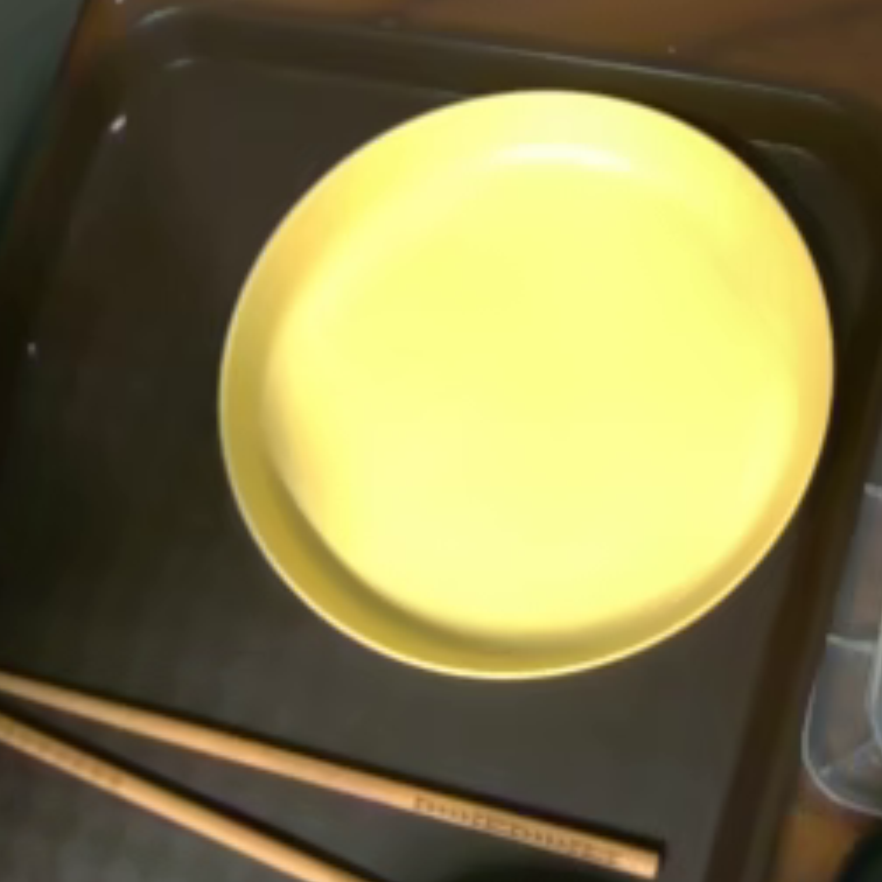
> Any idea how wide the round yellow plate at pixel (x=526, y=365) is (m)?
0.188
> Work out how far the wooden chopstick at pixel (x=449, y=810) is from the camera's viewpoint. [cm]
34.2
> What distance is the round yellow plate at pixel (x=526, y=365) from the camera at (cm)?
36.1
